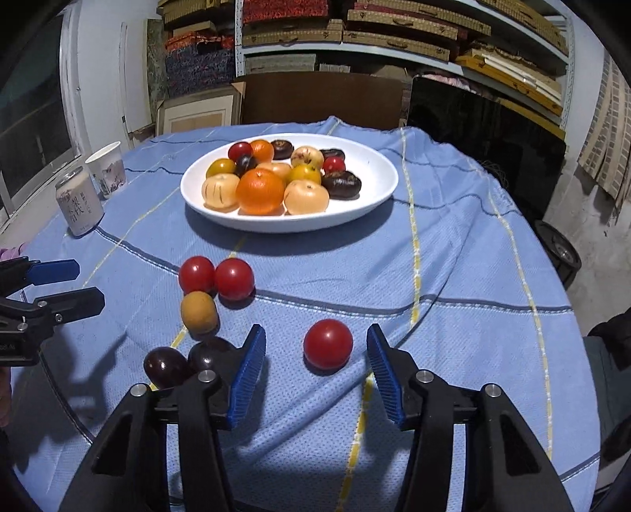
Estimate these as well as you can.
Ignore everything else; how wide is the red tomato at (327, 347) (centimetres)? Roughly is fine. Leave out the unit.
3
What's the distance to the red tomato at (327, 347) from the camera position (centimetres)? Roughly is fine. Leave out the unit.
13
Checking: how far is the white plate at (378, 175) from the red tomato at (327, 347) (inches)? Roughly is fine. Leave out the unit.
9
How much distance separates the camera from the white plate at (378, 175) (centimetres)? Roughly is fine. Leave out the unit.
29
